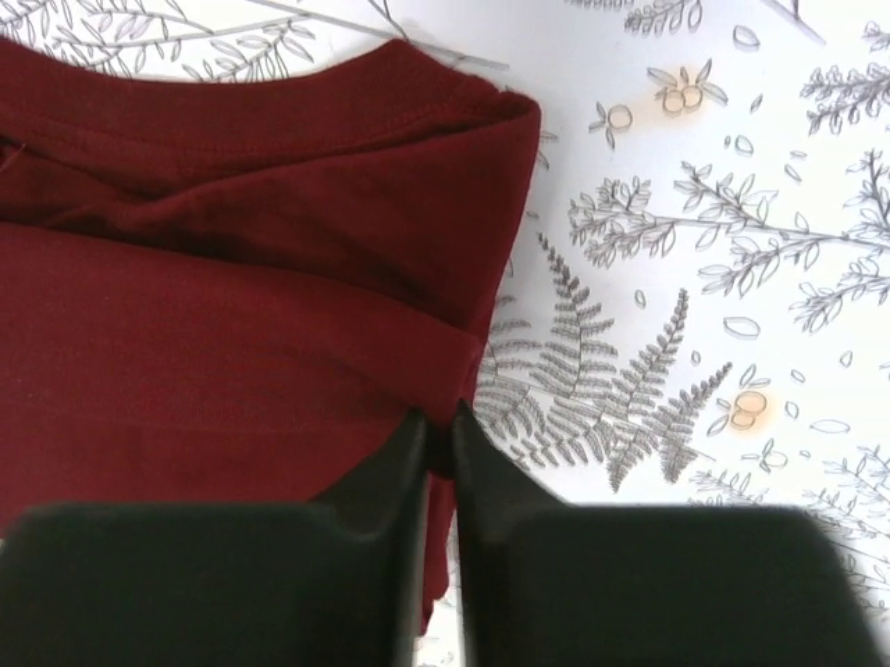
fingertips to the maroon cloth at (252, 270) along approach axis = 36 mm
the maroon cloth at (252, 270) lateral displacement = left by 55 mm
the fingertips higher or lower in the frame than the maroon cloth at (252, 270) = lower
